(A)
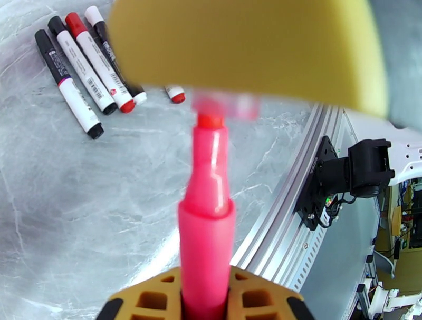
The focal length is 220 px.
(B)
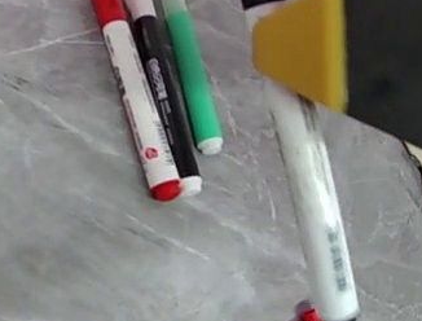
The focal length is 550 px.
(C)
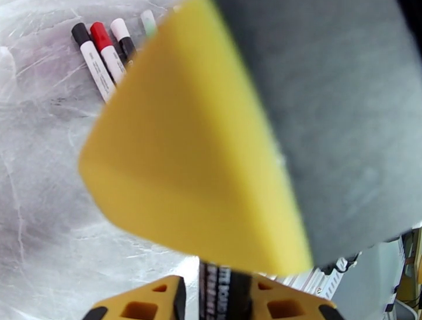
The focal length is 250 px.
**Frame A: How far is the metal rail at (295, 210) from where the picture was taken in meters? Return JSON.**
{"result_m": 0.325}

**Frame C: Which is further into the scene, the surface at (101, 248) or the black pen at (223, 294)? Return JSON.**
{"result": "surface at (101, 248)"}

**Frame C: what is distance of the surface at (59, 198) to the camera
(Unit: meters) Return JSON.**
{"result_m": 0.175}

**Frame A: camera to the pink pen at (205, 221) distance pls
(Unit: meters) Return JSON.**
{"result_m": 0.047}

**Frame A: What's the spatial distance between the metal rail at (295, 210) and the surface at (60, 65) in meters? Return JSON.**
{"result_m": 0.366}

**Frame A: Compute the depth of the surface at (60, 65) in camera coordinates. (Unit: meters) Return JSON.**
{"result_m": 0.155}

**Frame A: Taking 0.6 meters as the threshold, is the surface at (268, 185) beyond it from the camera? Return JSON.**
{"result": false}

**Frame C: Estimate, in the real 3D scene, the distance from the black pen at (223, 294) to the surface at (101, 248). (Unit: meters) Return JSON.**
{"result_m": 0.165}

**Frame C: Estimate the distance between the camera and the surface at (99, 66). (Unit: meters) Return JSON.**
{"result_m": 0.207}

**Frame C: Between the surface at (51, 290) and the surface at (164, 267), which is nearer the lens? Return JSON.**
{"result": "surface at (51, 290)"}

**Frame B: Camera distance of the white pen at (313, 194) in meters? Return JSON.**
{"result_m": 0.163}

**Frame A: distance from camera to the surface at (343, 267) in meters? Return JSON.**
{"result_m": 0.417}

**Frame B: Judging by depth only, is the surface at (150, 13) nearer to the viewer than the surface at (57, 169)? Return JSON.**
{"result": false}

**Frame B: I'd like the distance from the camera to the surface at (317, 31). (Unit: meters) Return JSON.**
{"result_m": 0.142}

